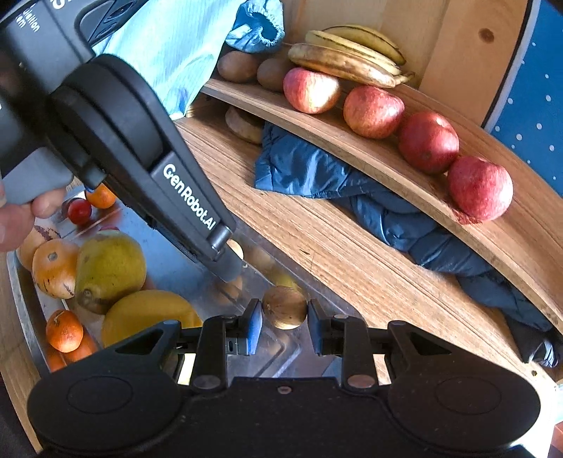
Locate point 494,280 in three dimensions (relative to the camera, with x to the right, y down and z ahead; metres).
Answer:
(0.214, 0.039, 0.205)

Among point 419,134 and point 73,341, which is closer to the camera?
point 73,341

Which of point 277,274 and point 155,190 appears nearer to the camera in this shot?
point 155,190

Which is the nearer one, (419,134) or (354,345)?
(354,345)

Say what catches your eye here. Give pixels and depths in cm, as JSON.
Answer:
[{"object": "small red fruit", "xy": [79, 210], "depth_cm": 18.8}, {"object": "yellow mango", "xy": [147, 313], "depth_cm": 11.8}, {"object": "green pear", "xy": [109, 267], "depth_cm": 12.8}, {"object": "curved wooden shelf", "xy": [387, 168], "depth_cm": 22.8}, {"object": "blue jacket", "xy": [317, 176], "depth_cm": 26.9}]

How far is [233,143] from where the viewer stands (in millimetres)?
334

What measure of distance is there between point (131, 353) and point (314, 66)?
0.286 m

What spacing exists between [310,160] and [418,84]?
0.567 feet

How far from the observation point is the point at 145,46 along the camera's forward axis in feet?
0.816

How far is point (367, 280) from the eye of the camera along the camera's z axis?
0.727ft

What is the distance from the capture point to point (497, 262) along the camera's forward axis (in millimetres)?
182

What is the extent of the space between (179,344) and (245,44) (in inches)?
14.68

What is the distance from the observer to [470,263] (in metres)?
0.209

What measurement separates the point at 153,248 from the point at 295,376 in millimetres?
150

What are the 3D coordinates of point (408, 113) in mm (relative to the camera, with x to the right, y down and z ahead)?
(145, -151, 257)

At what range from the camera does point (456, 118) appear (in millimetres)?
226

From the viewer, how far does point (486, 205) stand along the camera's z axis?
0.179 m

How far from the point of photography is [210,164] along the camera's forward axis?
11.48 inches
